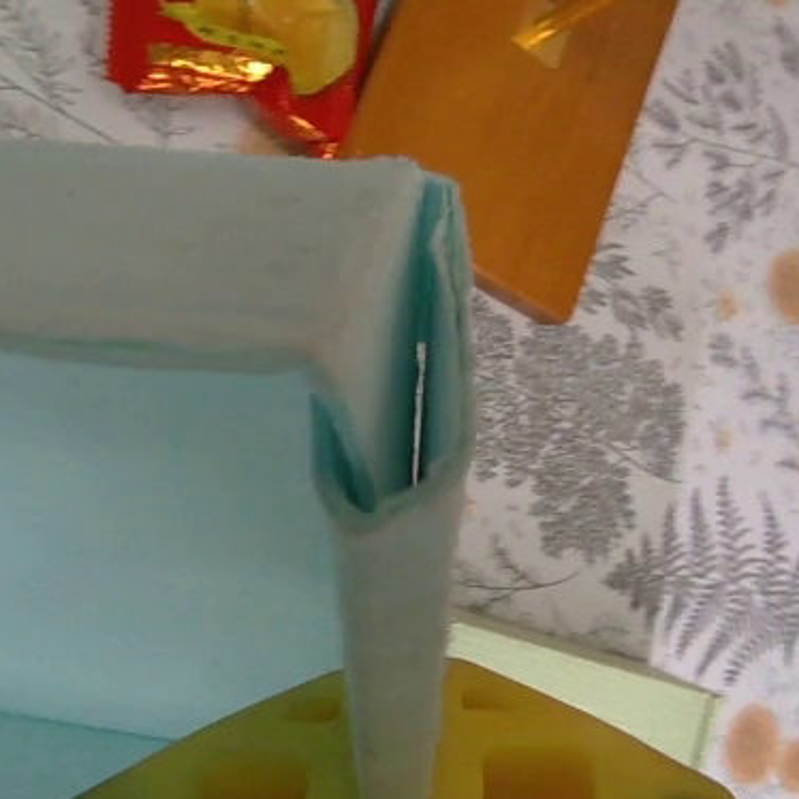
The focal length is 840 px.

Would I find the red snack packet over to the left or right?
Left

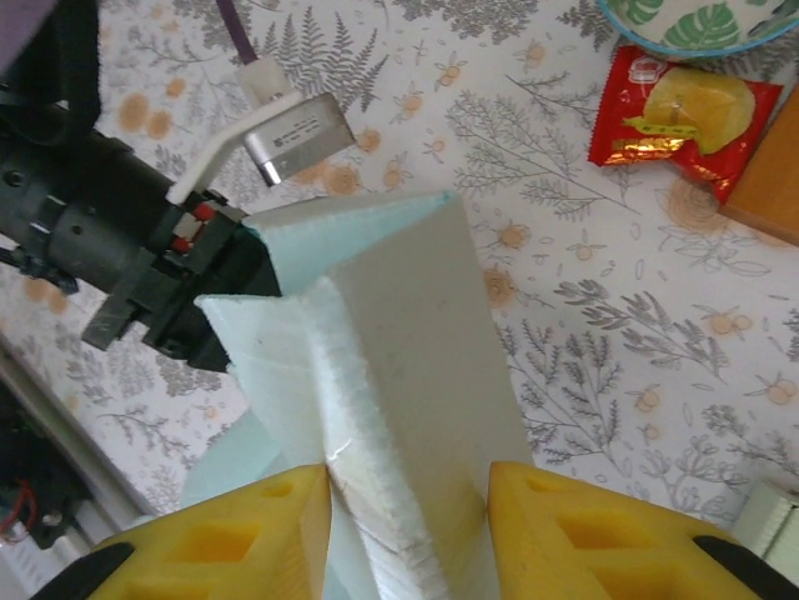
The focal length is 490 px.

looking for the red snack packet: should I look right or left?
Right

